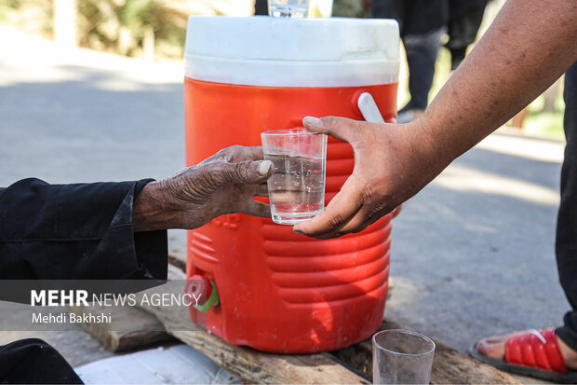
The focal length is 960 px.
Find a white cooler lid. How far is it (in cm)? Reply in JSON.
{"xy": [292, 51], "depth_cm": 123.8}
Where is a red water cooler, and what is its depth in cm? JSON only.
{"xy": [262, 251], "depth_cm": 130.3}
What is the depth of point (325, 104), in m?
1.255
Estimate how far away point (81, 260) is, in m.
1.182
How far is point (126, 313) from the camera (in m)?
1.523
